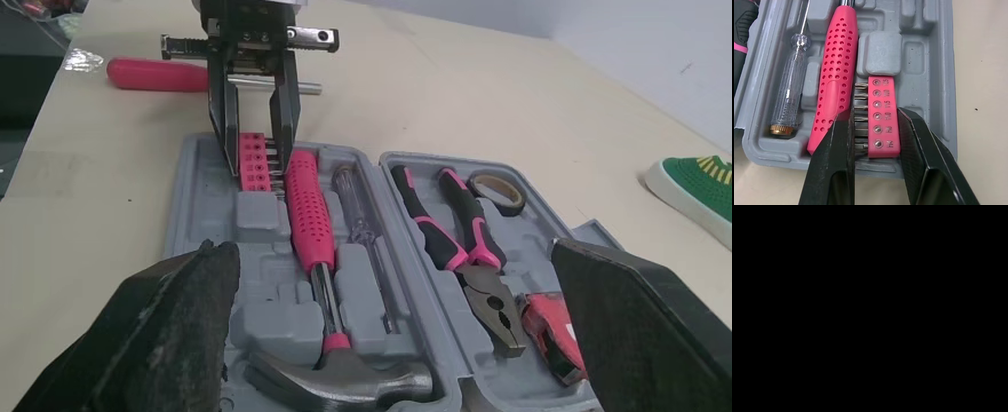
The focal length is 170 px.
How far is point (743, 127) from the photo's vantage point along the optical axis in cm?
10.0

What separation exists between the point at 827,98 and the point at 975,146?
0.09m

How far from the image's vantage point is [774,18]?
0.11 metres

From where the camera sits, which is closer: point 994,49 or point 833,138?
point 833,138

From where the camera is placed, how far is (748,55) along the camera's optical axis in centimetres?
10.7

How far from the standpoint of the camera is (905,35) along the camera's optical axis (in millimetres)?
115

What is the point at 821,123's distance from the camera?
0.10 m

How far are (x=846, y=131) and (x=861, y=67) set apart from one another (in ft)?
0.16

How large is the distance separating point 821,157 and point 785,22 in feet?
0.34

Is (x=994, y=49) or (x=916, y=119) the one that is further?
(x=994, y=49)

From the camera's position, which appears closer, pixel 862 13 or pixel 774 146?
pixel 774 146

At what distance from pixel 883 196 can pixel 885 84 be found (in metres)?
0.07

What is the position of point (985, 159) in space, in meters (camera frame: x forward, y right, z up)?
(0.100, 0.069, -0.035)

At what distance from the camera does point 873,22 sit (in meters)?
0.12

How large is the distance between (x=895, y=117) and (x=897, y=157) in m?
0.02

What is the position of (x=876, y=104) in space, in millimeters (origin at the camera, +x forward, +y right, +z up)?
(96, 3, -1)

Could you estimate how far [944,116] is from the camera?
0.09 metres

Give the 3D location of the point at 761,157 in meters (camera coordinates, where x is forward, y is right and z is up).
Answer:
(0.093, -0.061, -0.031)

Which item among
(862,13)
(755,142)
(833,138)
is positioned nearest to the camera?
(833,138)

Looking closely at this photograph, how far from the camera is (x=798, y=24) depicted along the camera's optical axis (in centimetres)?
11.8

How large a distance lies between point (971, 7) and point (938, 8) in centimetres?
3.0

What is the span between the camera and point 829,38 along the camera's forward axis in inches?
4.27

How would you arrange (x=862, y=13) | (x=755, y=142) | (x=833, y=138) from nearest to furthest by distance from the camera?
(x=833, y=138) < (x=755, y=142) < (x=862, y=13)
